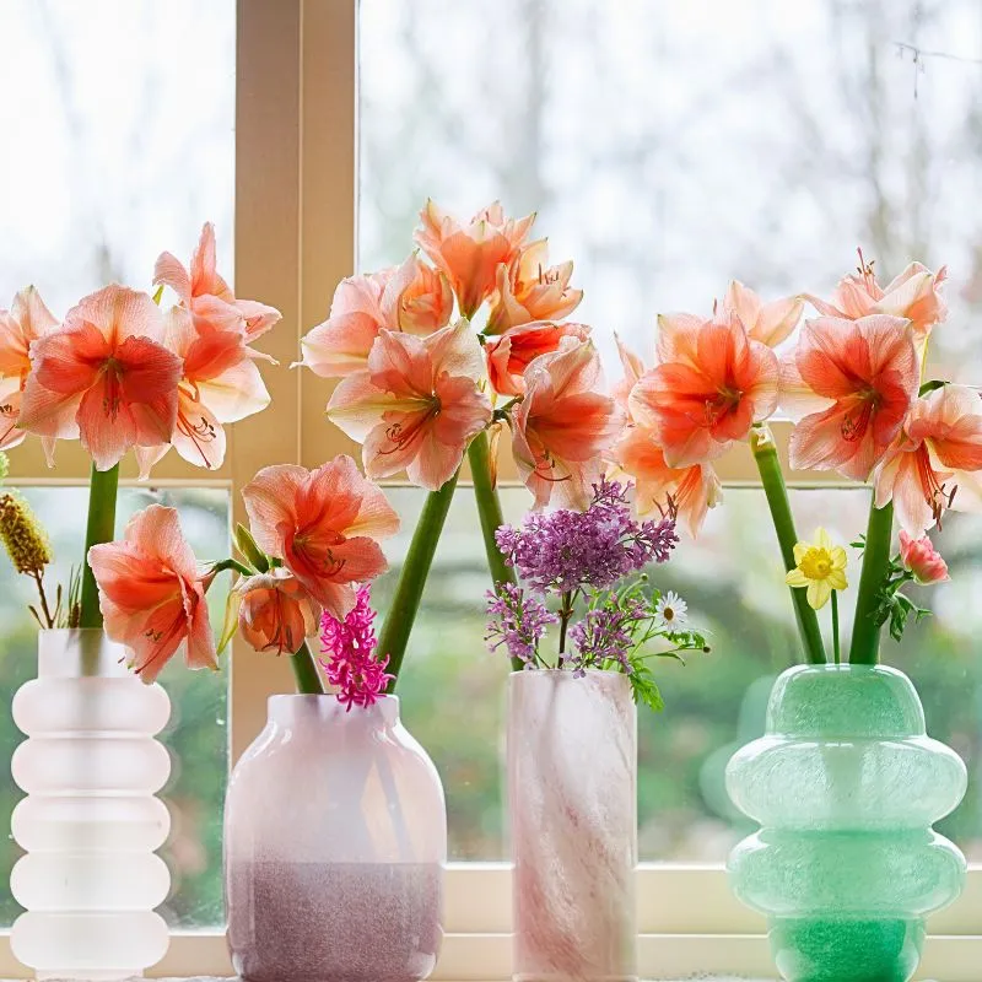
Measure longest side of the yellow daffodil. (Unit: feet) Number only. 0.2
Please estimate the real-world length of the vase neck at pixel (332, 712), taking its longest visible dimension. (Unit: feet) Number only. 0.3
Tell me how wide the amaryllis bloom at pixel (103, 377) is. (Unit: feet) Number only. 0.5
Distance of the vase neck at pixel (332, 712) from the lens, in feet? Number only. 5.8
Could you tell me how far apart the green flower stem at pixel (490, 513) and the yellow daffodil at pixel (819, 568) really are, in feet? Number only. 0.9
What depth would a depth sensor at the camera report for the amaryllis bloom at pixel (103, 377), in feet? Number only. 5.6
